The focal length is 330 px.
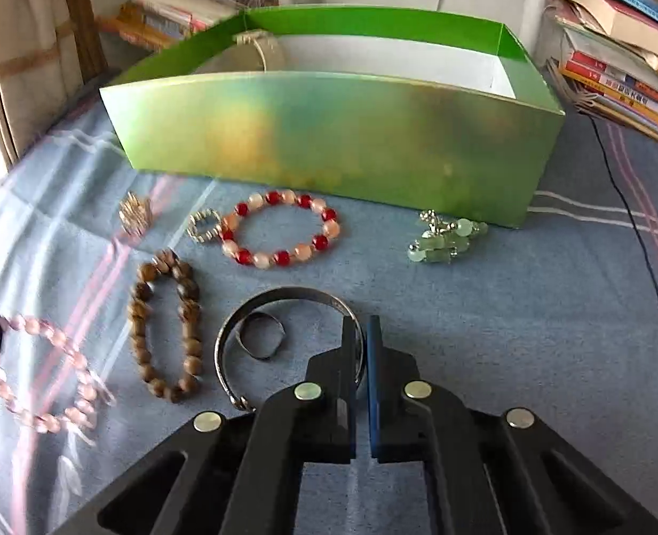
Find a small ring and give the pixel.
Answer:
[260, 341]

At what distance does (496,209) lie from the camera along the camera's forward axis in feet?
0.496

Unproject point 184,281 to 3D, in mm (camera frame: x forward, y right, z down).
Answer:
(149, -70, 7)

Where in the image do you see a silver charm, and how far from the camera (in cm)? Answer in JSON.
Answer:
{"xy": [205, 225], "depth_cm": 17.9}

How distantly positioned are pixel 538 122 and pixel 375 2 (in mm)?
445

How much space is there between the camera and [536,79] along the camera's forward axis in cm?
13.1

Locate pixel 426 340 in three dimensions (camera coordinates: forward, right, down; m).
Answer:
(0.130, 0.040, 0.031)

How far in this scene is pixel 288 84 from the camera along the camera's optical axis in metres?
0.131

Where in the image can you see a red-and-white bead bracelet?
[282,234]

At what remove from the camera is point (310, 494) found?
0.099 meters

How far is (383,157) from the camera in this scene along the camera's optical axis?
14.9 cm

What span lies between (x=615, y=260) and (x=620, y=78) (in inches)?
8.65

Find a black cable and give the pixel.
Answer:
(649,266)

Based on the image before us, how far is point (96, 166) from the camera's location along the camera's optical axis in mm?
232

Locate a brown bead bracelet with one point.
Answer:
(167, 332)

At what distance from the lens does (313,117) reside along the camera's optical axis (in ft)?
0.469

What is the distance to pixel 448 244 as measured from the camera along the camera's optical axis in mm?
146

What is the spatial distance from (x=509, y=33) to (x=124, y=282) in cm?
33.2

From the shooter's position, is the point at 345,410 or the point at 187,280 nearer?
the point at 345,410

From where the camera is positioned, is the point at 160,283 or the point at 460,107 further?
the point at 160,283

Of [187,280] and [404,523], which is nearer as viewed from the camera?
[404,523]

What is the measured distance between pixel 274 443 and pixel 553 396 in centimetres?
11.4

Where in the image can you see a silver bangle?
(282, 293)
